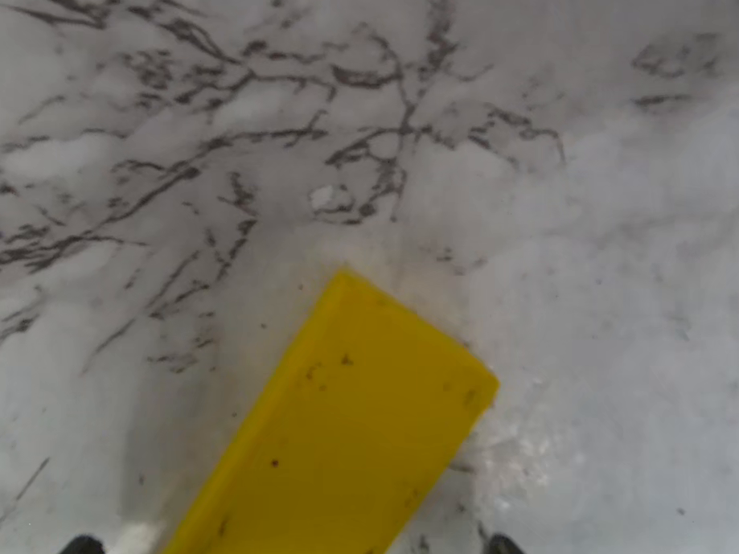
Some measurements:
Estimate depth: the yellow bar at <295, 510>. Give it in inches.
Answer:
~3.6 inches
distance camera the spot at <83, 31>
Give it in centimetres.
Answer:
~8.6 centimetres
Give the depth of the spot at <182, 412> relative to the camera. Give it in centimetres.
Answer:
~9.6 centimetres
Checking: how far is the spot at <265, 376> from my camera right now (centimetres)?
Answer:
~9.7 centimetres
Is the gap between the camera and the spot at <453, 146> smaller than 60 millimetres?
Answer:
no
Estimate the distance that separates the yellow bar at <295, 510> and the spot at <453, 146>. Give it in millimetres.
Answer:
~64 millimetres
